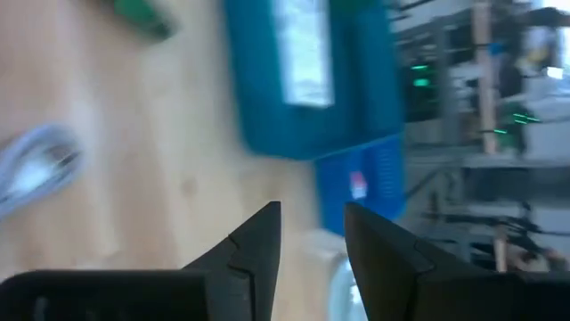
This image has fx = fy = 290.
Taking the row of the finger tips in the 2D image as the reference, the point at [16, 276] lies below it.
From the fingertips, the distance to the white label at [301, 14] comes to 24 centimeters.
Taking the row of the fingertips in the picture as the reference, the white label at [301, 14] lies above it.
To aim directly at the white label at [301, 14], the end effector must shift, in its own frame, up.
